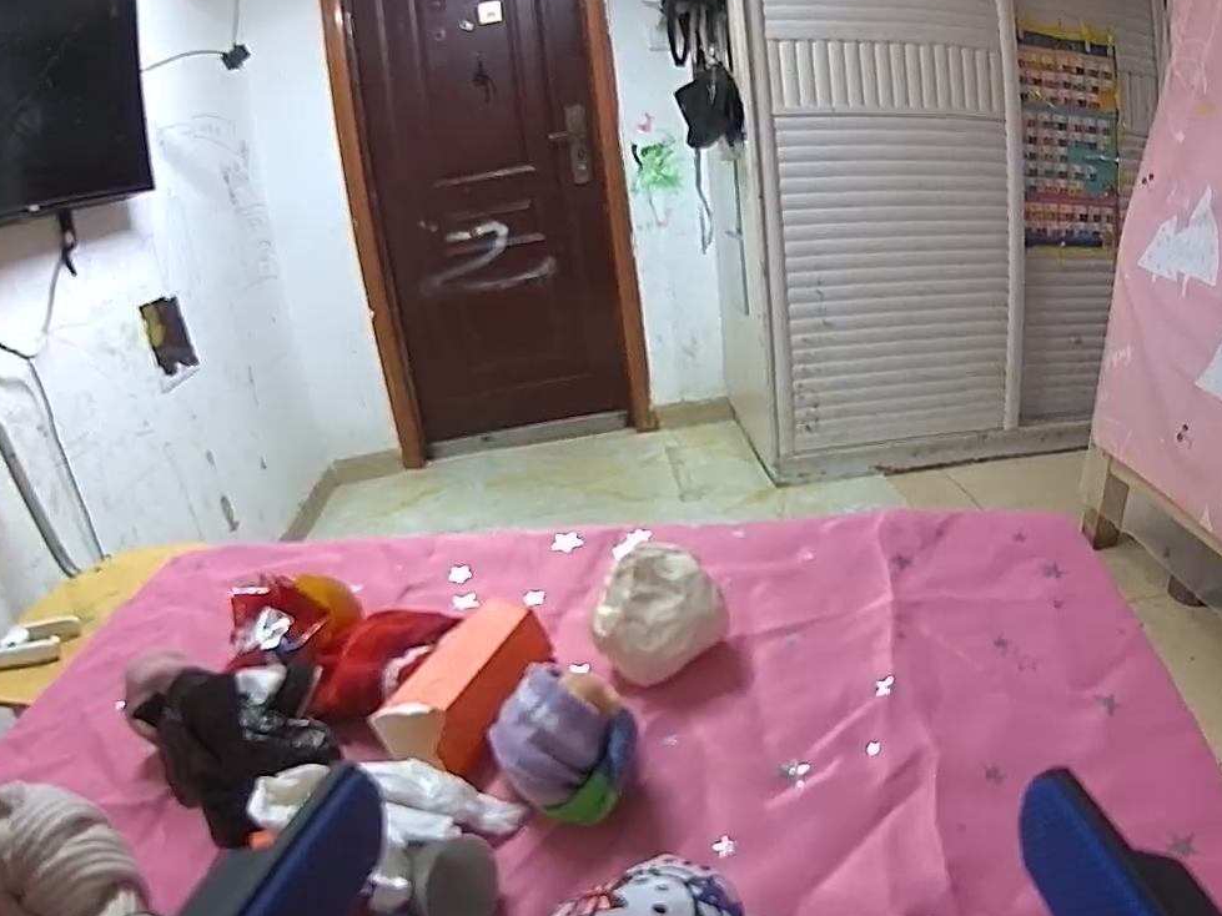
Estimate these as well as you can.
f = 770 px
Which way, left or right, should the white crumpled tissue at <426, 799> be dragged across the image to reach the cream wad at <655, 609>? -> Right
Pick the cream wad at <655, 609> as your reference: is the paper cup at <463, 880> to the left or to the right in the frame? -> Left
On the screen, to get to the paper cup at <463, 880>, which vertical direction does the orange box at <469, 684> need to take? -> Down
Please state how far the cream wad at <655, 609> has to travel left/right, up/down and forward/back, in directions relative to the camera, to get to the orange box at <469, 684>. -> Left by 68 mm, down by 27 mm, back by 28 mm
